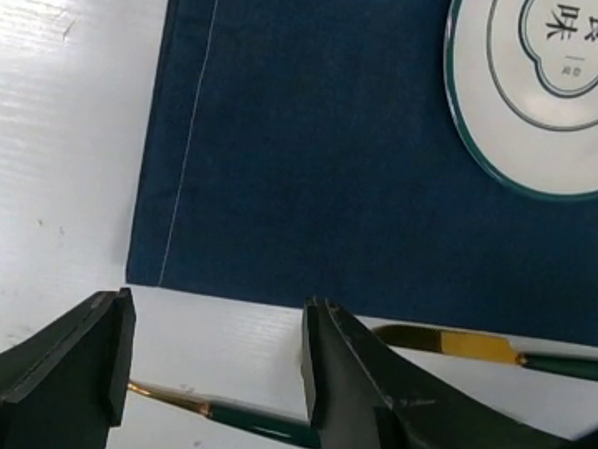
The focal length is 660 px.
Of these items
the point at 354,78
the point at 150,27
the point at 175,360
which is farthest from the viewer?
the point at 175,360

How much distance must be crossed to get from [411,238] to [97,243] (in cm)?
18.0

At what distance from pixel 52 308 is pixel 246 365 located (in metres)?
0.119

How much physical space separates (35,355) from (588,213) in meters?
0.389

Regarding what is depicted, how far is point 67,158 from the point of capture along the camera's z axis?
1.066ft

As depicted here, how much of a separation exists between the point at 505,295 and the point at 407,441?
368mm

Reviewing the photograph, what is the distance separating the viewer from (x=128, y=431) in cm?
38.3

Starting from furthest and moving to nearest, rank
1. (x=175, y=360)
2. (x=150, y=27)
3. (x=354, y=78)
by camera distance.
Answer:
(x=175, y=360) > (x=354, y=78) > (x=150, y=27)

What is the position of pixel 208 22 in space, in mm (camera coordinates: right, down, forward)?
(-45, -100, 322)

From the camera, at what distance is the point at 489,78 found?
0.370m

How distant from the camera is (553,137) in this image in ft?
1.287

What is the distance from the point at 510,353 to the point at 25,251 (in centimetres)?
30.9

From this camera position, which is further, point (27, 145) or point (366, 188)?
point (366, 188)

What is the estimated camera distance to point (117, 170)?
0.334 m

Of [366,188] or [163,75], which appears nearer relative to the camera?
[163,75]

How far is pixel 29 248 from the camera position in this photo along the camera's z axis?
0.333m

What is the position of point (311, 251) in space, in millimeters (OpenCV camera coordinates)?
(6, 16, 374)

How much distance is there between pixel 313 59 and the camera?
343 mm

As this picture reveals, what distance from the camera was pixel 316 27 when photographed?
13.32 inches

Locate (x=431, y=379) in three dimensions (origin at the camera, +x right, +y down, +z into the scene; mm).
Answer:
(19, 23, 98)

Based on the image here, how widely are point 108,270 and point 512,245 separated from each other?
0.794ft

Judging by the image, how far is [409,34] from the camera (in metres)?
0.353

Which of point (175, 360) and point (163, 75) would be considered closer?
point (163, 75)
